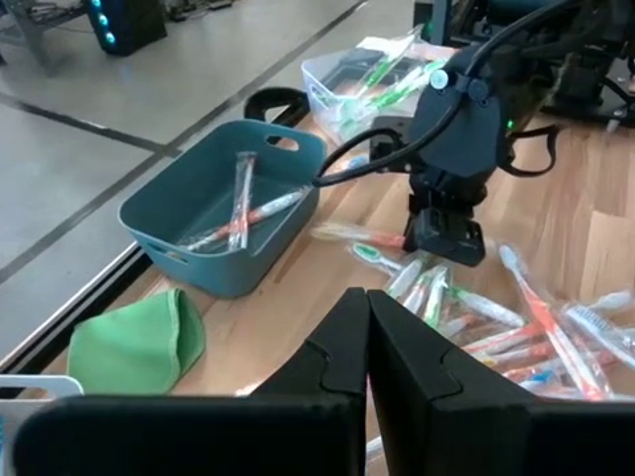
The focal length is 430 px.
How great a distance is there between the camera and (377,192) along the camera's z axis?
52.2 cm

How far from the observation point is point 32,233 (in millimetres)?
1829

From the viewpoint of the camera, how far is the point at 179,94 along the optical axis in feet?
8.750

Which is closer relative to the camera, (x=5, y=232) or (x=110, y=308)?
(x=110, y=308)

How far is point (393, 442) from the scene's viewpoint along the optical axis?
77 millimetres

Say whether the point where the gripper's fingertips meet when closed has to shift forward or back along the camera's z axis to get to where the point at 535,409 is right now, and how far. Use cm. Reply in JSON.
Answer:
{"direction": "back", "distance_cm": 7.4}

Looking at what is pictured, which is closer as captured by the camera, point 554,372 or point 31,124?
point 554,372

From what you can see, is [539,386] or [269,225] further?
[269,225]

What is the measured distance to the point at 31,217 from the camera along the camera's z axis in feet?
6.253

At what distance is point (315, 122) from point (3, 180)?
2.166 m

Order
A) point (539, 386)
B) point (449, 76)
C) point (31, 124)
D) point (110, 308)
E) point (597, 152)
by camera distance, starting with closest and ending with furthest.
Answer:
1. point (449, 76)
2. point (539, 386)
3. point (110, 308)
4. point (597, 152)
5. point (31, 124)

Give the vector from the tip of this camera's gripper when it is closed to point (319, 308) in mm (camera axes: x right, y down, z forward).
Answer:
(-10, 47, 297)

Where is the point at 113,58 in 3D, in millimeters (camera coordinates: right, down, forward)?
(-1491, -1309, 3142)

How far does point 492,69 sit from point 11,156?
268.9 centimetres

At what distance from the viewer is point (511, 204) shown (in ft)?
1.609

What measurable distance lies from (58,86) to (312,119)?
9.609ft

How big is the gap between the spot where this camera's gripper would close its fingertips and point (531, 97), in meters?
0.250

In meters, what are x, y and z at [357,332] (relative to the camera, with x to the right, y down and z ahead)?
(0.008, 0.018, 0.079)

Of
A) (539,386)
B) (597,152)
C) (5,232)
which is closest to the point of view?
(539,386)

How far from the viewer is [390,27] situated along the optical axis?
324.5cm

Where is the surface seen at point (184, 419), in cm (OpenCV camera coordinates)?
(-1.1, 1.5, 3.5)

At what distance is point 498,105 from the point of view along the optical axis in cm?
26.5

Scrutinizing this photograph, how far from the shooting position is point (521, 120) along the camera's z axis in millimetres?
291

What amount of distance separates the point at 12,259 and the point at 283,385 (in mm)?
2052

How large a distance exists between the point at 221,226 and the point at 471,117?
0.962ft

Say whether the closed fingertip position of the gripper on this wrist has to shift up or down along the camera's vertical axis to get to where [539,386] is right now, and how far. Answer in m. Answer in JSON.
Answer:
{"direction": "down", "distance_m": 0.094}

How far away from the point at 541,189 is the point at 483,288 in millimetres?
180
